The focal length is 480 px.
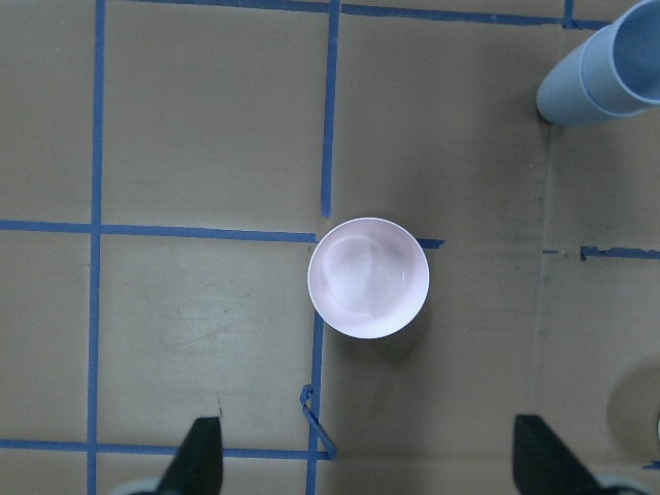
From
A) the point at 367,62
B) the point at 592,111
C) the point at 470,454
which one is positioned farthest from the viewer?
the point at 470,454

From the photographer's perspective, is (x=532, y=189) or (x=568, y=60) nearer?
(x=568, y=60)

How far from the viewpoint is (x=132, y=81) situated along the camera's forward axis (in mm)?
491

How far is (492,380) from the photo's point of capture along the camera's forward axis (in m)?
0.524

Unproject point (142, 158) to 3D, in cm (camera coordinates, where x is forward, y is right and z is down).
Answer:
(49.7, -20.0, -9.2)

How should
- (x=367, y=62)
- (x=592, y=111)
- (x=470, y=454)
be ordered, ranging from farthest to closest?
(x=470, y=454)
(x=367, y=62)
(x=592, y=111)

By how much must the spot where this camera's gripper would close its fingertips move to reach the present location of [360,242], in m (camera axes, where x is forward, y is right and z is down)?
(0.342, 0.015, -0.063)

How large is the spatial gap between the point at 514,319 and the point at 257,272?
0.283 meters

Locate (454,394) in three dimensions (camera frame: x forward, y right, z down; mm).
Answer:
(524, 131, 162)

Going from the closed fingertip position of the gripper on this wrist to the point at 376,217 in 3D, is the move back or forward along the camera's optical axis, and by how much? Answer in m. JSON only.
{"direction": "forward", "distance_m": 0.348}

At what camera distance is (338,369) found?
1.701 feet

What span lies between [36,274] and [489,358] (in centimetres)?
49.3

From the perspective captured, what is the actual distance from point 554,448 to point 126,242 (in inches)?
18.61

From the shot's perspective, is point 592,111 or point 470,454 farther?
point 470,454

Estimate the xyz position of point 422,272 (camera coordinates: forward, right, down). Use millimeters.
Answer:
(472, 87, 26)

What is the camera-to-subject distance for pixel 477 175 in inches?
20.00

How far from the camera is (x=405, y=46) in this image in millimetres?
496

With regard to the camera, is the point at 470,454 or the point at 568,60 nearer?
the point at 568,60

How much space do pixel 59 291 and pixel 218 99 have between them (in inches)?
10.36

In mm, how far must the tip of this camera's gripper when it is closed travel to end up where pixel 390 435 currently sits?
398

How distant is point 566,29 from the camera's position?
0.500 metres

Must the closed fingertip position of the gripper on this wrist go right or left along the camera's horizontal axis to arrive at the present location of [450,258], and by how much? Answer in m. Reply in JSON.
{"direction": "right", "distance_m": 0.113}

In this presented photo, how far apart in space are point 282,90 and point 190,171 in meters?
0.128

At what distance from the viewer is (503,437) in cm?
52.9

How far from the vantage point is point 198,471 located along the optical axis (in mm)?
121

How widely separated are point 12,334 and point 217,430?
1.579ft

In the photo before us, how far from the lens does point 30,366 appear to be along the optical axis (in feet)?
1.671
